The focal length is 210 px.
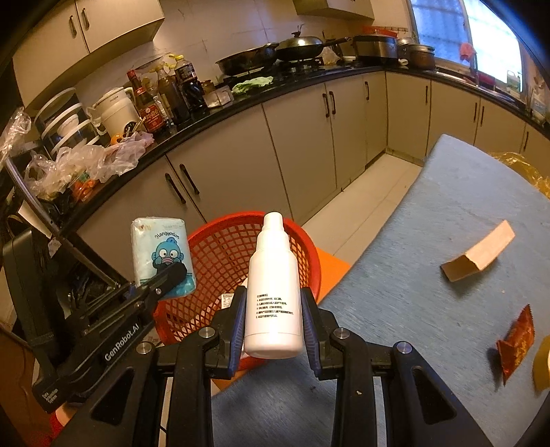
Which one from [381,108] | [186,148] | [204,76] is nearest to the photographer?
[186,148]

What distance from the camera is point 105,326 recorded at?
94mm

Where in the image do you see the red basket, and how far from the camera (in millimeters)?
(220, 254), 321 millimeters

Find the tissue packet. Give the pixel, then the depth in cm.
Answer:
[160,251], 16.9 cm

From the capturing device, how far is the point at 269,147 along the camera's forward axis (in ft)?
2.594

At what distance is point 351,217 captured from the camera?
1.185m

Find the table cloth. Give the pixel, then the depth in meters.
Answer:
[413,309], 0.153 meters

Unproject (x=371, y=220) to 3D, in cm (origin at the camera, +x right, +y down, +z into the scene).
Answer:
(59.5, -9.9, 113.9)

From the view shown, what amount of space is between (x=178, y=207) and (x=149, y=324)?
2.043 feet

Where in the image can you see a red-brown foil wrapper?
(516,344)

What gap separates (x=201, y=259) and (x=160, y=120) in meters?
0.618

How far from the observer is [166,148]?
538 millimetres

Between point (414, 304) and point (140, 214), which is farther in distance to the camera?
point (140, 214)

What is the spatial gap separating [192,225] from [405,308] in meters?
0.728

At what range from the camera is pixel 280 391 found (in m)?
0.140

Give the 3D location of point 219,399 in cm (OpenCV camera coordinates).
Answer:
(-4.5, 14.4, 14.2)

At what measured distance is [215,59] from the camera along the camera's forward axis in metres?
0.845

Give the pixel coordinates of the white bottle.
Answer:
(273, 292)

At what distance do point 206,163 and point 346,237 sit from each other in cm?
81.7

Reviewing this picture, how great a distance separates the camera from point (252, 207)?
895mm

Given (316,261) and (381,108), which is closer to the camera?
(316,261)

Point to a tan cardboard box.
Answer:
(480, 256)

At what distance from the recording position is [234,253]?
32.6 centimetres
